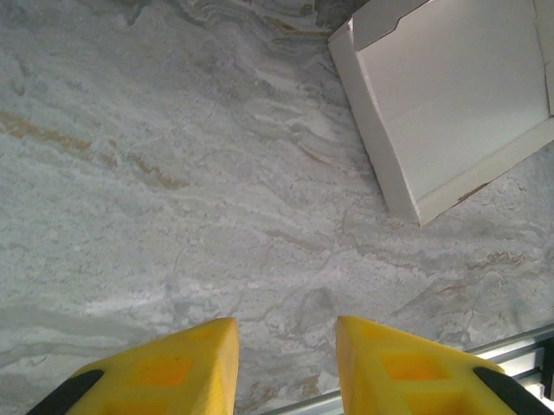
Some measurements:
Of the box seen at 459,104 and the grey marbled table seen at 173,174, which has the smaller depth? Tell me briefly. That's the grey marbled table.
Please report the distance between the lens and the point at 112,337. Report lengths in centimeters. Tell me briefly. Somewhere near 19.6 cm.
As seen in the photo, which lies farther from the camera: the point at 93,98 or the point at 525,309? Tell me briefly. The farther one is the point at 525,309.
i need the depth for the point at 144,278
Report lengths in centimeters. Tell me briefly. 19.8 cm from the camera.
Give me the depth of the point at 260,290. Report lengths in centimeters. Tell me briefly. That's 22.6 cm.
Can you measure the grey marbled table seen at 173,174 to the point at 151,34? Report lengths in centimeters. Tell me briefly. The distance is about 7.6 cm.
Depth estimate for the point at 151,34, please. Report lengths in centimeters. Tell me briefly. I'd say 18.1 cm.
